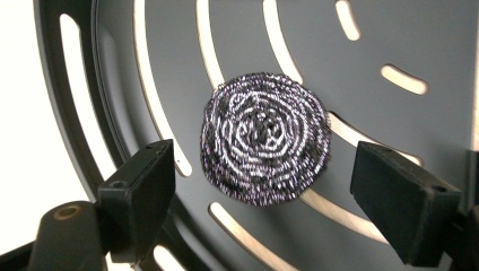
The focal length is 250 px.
Could you tell me whether the steel wool scourer would fit into a gap 0.022 m wide? (yes/no)

no

Which has the larger depth value, the rack or the steel wool scourer?

the rack

